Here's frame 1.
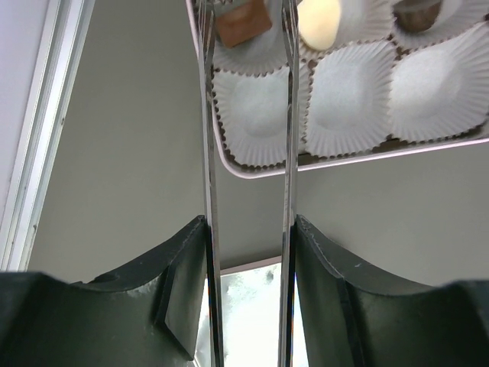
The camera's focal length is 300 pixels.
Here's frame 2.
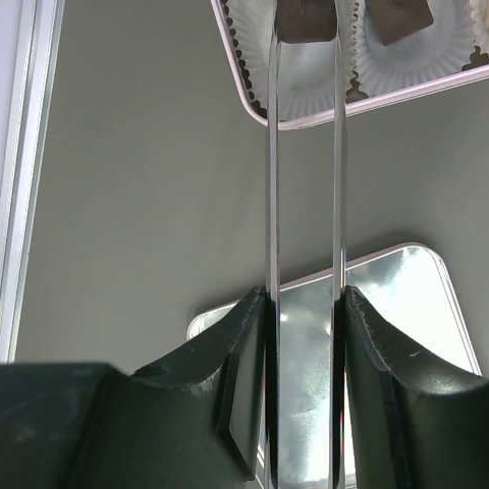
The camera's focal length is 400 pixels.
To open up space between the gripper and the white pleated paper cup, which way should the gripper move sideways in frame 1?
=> left
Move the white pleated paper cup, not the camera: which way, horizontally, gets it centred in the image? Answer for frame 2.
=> left
